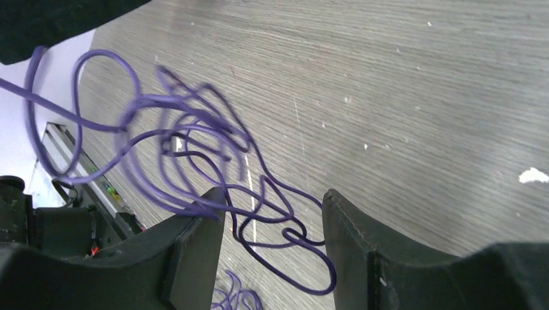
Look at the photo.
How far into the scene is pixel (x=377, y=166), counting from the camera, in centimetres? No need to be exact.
19 cm
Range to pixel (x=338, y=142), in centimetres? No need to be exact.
21 cm
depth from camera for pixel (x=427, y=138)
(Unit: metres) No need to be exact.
0.17 m
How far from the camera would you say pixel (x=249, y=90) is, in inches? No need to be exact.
11 in
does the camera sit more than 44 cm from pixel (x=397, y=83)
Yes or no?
no
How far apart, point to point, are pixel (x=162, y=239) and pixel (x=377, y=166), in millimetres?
140 mm
